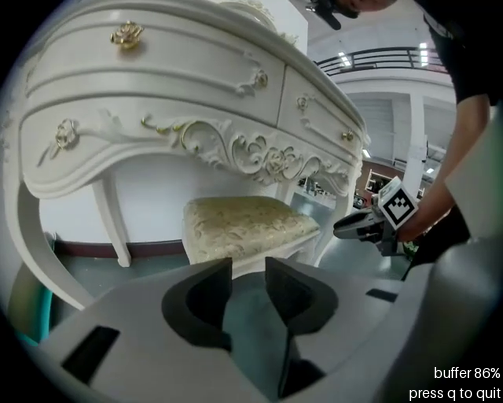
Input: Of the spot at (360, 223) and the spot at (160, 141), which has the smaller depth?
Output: Pretty sure it's the spot at (160, 141).
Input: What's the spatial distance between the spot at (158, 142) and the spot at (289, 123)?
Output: Approximately 172 mm.
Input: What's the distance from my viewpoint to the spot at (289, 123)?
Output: It's 155 mm away.
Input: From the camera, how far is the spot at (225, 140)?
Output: Approximately 119 mm.
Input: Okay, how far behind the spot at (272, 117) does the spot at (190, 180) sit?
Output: 356 mm farther.
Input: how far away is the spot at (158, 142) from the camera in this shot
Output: Depth: 94 mm.
